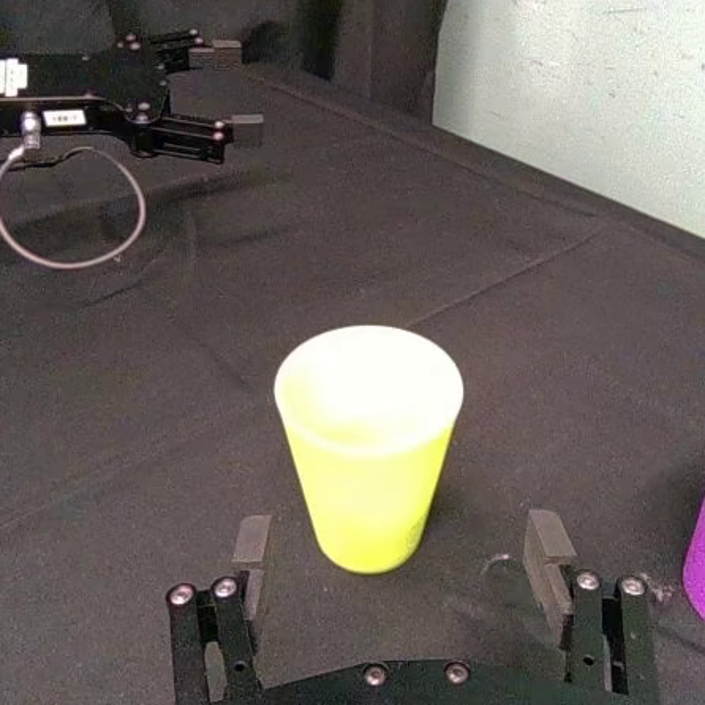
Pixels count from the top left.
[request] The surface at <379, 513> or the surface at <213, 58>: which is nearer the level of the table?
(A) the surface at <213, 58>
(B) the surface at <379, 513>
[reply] (B) the surface at <379, 513>
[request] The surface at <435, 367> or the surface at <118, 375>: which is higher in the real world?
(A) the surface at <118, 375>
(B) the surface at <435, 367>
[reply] (B) the surface at <435, 367>
